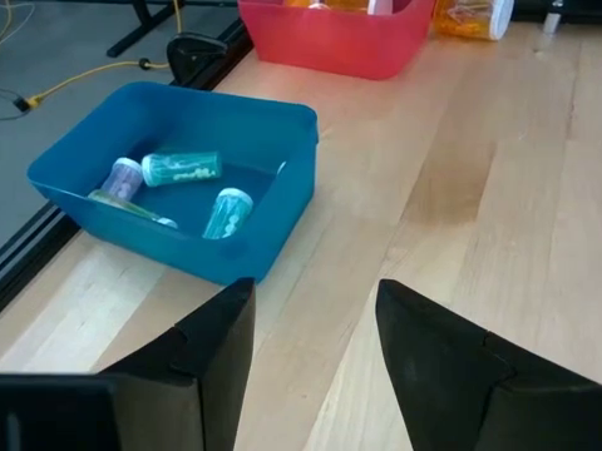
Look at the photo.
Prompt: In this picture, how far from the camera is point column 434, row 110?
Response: Around 0.372m.

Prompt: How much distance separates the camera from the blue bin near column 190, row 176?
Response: The blue bin near column 190, row 176 sits about 0.337m away.

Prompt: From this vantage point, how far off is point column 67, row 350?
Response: It's 0.261m away.

